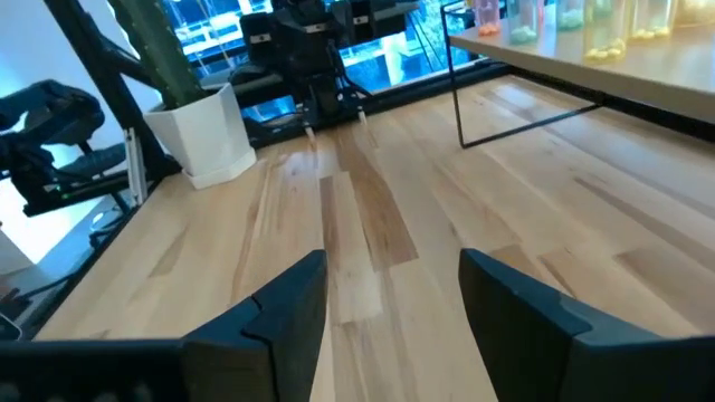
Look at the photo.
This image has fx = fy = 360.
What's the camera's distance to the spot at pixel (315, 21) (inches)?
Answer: 20 in.
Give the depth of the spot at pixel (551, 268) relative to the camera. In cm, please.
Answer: 28 cm.
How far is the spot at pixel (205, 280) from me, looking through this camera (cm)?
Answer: 39 cm.
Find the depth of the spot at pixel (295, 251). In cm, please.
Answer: 39 cm.
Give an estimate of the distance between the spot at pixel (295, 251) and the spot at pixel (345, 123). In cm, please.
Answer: 40 cm.
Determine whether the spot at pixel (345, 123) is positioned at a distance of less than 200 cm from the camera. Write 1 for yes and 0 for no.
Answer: 1
